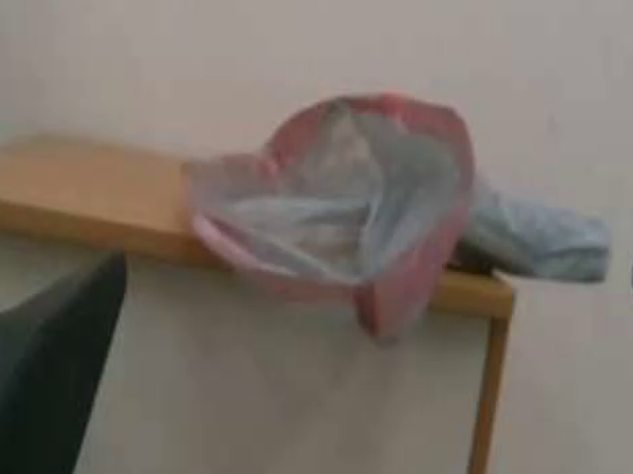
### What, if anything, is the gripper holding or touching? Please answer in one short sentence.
The visible part of the gripper does not appear to be holding or touching anything.

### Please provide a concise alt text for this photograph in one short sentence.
A crumpled, translucent plastic bag with a pinkish-red edge rests on a wooden ledge against a pale wall.

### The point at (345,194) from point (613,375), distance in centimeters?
53.1

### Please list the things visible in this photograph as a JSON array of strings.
["translucent plastic bag with a pinkish-red edge", "grey-blue crumpled or rolled item", "wooden ledge", "pale wall", "dark gripper finger"]

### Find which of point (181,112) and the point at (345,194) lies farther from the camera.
point (181,112)

